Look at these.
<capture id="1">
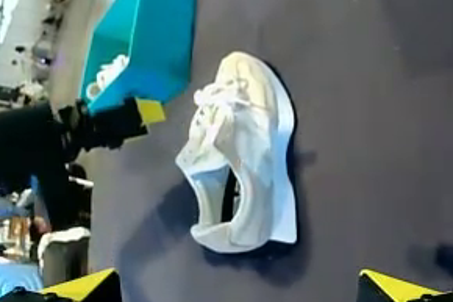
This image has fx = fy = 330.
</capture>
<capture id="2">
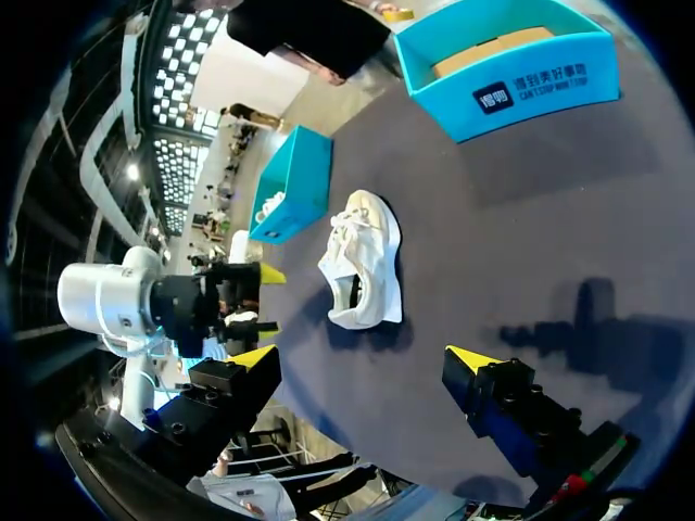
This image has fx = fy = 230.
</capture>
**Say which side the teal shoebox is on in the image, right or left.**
right

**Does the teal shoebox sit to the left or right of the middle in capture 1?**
left

